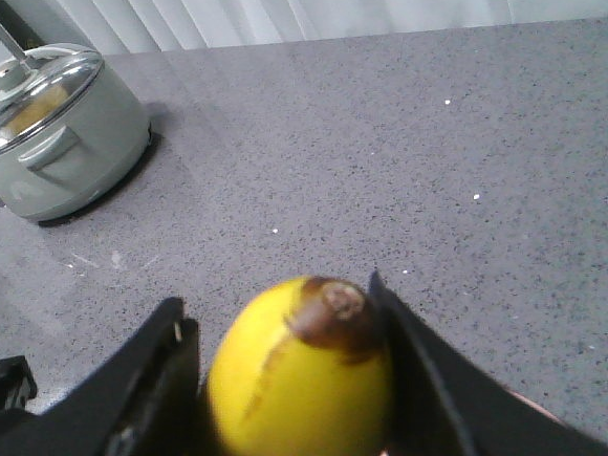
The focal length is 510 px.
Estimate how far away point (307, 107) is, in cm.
66.7
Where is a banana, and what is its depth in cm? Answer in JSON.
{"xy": [299, 385], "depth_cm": 9.7}
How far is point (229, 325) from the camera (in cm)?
46.0
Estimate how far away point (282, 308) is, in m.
0.104
